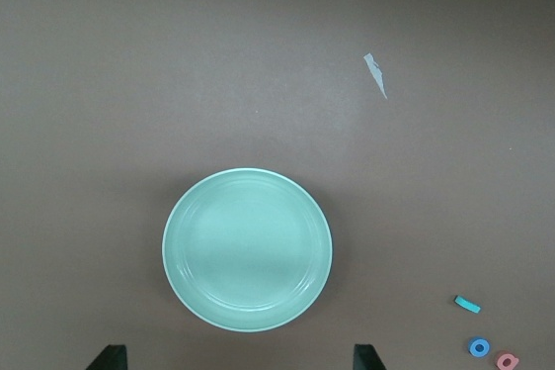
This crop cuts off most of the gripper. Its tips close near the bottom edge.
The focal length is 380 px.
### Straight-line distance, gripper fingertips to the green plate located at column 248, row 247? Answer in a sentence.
The straight-line distance between the gripper tips and the green plate is 30.4 centimeters.

